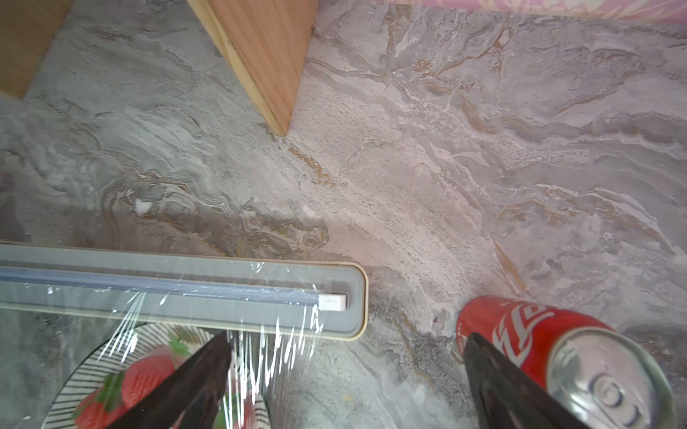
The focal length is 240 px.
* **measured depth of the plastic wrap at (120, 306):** 7.8 in
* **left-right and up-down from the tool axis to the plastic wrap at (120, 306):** Left: 7.3 in, down: 2.6 in
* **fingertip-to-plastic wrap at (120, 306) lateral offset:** Left: 7.3 in
